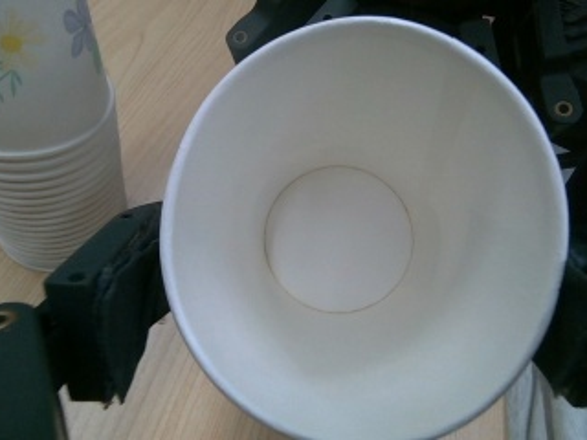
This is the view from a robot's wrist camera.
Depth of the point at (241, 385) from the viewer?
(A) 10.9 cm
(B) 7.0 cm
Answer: B
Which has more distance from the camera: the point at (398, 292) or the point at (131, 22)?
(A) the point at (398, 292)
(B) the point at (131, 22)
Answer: B
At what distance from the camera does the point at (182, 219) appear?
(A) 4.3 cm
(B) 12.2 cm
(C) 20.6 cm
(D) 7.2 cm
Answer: D
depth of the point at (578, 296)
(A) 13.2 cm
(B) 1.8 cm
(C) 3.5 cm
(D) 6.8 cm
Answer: D
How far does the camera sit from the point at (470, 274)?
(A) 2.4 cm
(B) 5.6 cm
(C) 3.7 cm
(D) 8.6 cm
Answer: D
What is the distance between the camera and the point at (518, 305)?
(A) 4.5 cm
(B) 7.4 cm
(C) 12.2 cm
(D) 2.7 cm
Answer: B
